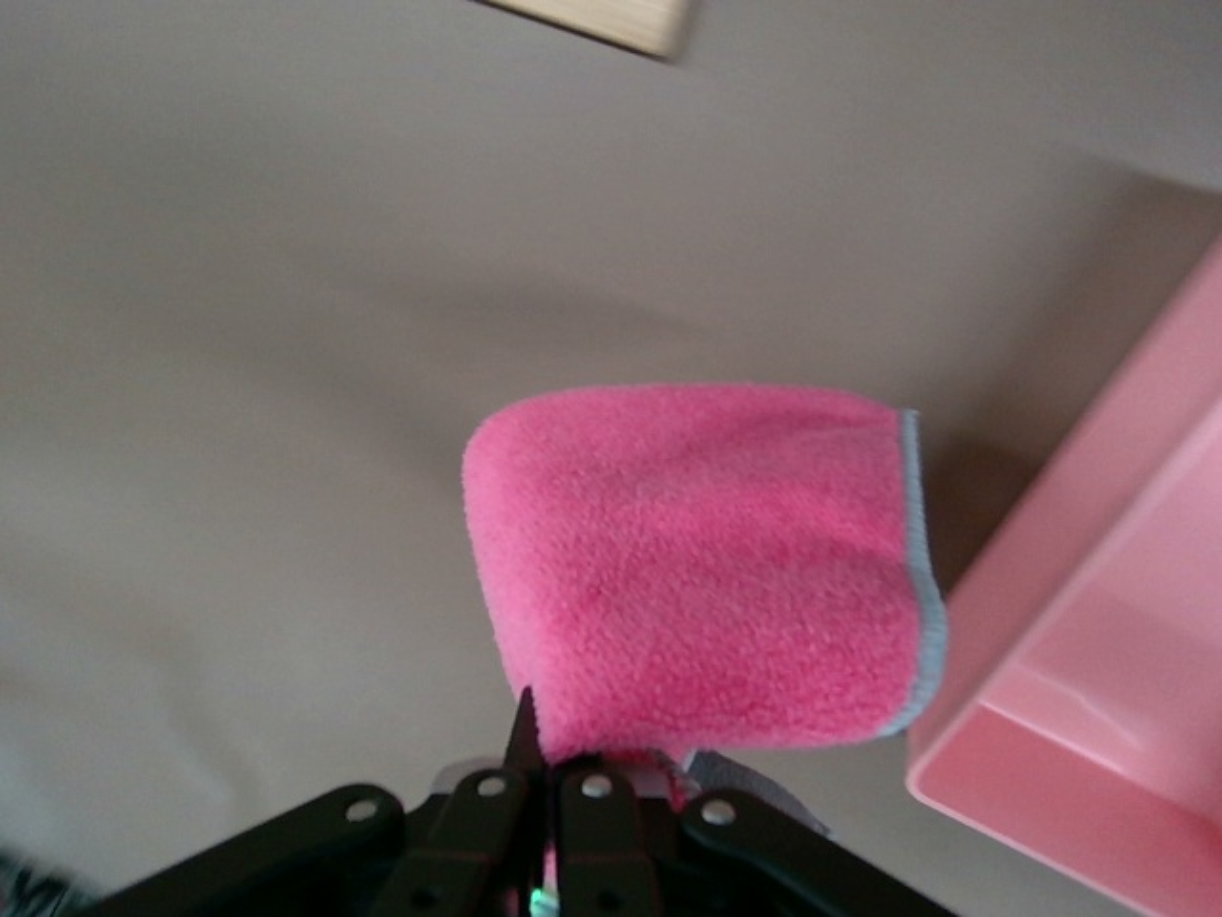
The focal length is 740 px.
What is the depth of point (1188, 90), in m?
0.322
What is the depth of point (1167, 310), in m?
0.354
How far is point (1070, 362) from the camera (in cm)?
37.3
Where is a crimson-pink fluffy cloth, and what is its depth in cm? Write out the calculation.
Pixel: (701, 554)
Edges: (480, 578), (926, 555)
Size in the image = √((926 - 480)² + (578 - 555)²) = 447 px
Real size ≈ 9.6 cm
Depth = focal length · real size / size in the image = 740 · 9.6 / 447 = 15.9 cm
